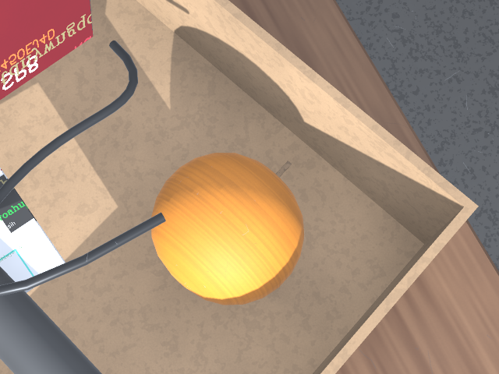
> If I'm looking through this camera, how far away is the spot at (x=387, y=234)?
395 millimetres
> How far does the spot at (x=322, y=142) lie from the point of view of this shot?
388 millimetres
> Work out how far the spot at (x=436, y=231) is from the spot at (x=123, y=36).
190 millimetres
> From where this photo was taken, how far away is the spot at (x=123, y=36)?
423 millimetres
> how far away is the spot at (x=436, y=231) from the camera in this shot
368 millimetres
> How much farther away does the spot at (x=115, y=143) sit than the spot at (x=235, y=167)?
68 millimetres
